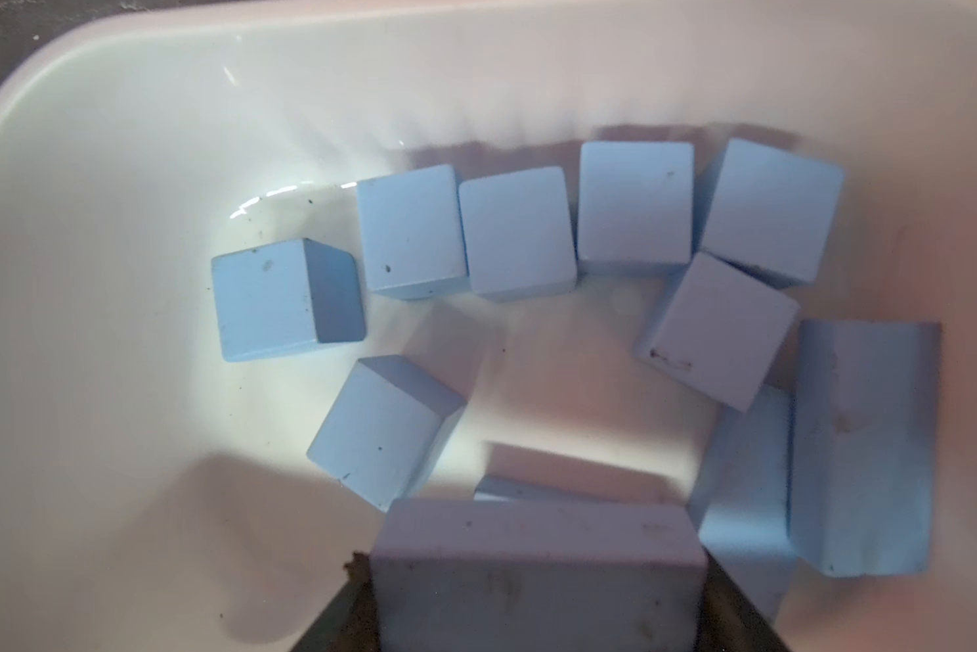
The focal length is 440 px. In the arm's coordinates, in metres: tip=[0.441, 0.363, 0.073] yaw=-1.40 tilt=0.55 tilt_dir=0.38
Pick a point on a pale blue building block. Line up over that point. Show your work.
Pale blue building block: at (537, 623)
Spot straight below the gripper: (530, 579)
Gap right in the picture: about 0.003 m
Gap up in the picture: about 0.001 m
Picture right, in the arm's axes = (cos(yaw), sin(yaw)) = (cos(-1.40), sin(-1.40)) = (0.170, -0.985)
Picture up, in the arm's axes = (-sin(yaw), cos(yaw)) = (0.985, 0.170)
Move = gap right * picture right + gap up * picture up = 0.003 * (0.170, -0.985) + 0.001 * (0.985, 0.170) = (0.001, -0.003) m
Target = tip + move = (0.441, 0.363) + (0.001, -0.003) = (0.442, 0.360) m
Length of the move = sqrt(0.001^2 + (-0.003)^2) = 0.003 m
Lined up already (within 0.02 m)? 0.003 < 0.02, so yes
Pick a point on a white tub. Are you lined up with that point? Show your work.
White tub: at (111, 146)
Spot straight below the gripper: (530, 579)
Gap right in the picture: about -0.112 m
Gap up in the picture: about 0.095 m
Picture right, in the arm's axes = (cos(yaw), sin(yaw)) = (cos(-1.40), sin(-1.40)) = (0.170, -0.985)
Picture up, in the arm's axes = (-sin(yaw), cos(yaw)) = (0.985, 0.170)
Move = gap right * picture right + gap up * picture up = -0.112 * (0.170, -0.985) + 0.095 * (0.985, 0.170) = (0.075, 0.126) m
Target = tip + move = (0.441, 0.363) + (0.075, 0.126) = (0.516, 0.489) m
Length of the move = sqrt(0.075^2 + 0.126^2) = 0.147 m
Lined up (within 0.02 m)? 0.147 >= 0.02, so no
